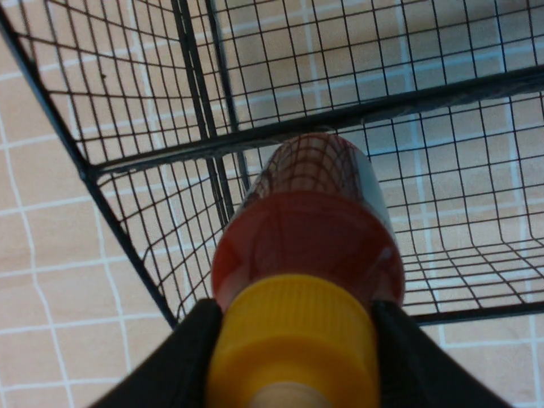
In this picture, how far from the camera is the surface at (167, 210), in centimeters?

30.5 centimeters, roughly.

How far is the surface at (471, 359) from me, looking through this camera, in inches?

Its depth is about 11.4 inches.

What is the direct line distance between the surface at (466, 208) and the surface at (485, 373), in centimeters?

Around 9.7 centimeters.

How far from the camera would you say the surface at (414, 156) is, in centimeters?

27.6 centimeters from the camera.

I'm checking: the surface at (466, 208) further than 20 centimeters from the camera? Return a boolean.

true

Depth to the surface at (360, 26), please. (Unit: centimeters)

Somewhere near 27.1 centimeters.

